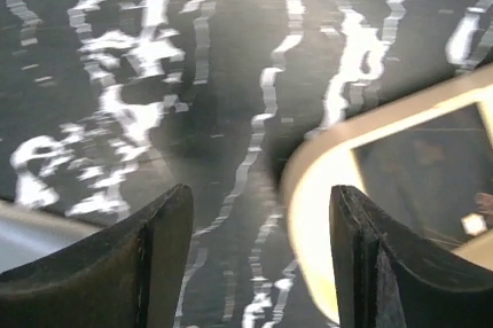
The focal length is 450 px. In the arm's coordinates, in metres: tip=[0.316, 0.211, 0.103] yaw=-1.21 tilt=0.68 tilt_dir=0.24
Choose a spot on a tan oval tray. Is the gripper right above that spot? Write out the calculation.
Tan oval tray: at (459, 92)
Where the gripper would land: (247, 139)
Gap right in the image ≈ 0.099 m
Gap up in the image ≈ 0.027 m
Image right, in the arm's axes = (cos(yaw), sin(yaw)) = (cos(-1.21), sin(-1.21)) = (0.353, -0.936)
Image up, in the arm's axes = (-sin(yaw), cos(yaw)) = (0.936, 0.353)
Move = gap right · image right + gap up · image up = 0.099 · (0.353, -0.936) + 0.027 · (0.936, 0.353) = (0.060, -0.083) m
Target = tip + move = (0.316, 0.211) + (0.060, -0.083) = (0.376, 0.128) m
Length of the move = √(0.060² + (-0.083)²) = 0.102 m
Lined up (within 0.02 m)? 0.102 ≥ 0.02, so no
